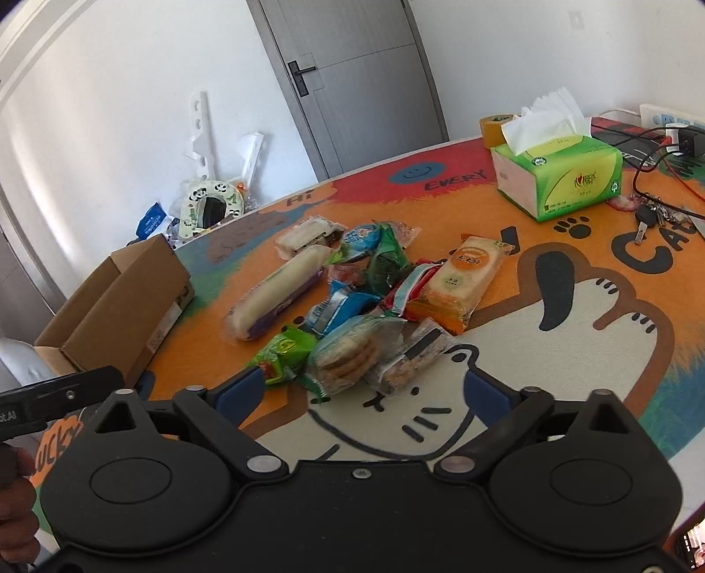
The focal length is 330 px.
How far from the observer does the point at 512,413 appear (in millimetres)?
74

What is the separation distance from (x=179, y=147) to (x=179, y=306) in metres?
1.845

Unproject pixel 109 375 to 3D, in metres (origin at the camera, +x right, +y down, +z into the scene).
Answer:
(-0.144, 0.048, 0.144)

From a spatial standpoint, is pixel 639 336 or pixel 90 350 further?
pixel 90 350

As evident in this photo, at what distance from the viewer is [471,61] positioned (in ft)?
3.741

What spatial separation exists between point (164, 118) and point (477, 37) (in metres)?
1.800

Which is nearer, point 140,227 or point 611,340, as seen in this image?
point 611,340

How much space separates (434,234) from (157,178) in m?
2.138

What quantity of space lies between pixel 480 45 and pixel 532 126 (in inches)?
43.61

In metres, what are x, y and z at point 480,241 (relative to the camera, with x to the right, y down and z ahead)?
(0.102, -0.042, 0.267)

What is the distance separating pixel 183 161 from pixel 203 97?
43.3 cm

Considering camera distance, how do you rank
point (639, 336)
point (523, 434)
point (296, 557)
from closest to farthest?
point (296, 557) → point (523, 434) → point (639, 336)

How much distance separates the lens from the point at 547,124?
285 millimetres

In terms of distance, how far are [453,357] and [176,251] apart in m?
0.632

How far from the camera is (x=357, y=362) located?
0.671 feet

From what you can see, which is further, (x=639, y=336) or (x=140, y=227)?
(x=140, y=227)

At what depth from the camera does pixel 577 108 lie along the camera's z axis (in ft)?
0.909

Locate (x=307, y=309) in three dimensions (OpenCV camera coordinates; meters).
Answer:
(-0.051, 0.018, 0.313)

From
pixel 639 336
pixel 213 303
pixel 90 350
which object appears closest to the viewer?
pixel 639 336

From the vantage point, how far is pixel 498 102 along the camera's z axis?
1.103 meters

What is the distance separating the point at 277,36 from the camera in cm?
143.3

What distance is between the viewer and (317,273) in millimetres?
328

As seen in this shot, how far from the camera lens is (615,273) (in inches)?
8.53
